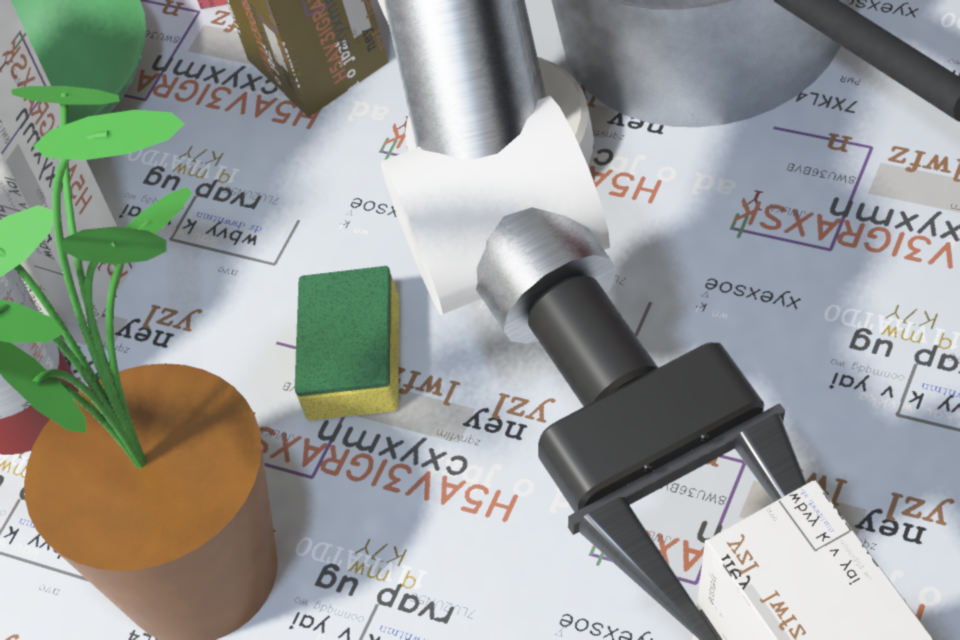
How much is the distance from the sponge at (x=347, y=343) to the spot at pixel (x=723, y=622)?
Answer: 38 cm
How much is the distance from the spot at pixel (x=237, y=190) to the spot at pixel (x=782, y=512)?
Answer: 58 cm
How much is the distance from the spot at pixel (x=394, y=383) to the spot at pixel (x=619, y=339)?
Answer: 25 cm
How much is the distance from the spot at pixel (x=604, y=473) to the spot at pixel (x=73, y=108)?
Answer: 61 cm
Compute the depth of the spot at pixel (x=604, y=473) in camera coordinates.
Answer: 121 cm
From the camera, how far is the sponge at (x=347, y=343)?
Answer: 146 cm
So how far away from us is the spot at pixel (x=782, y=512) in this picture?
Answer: 113 cm
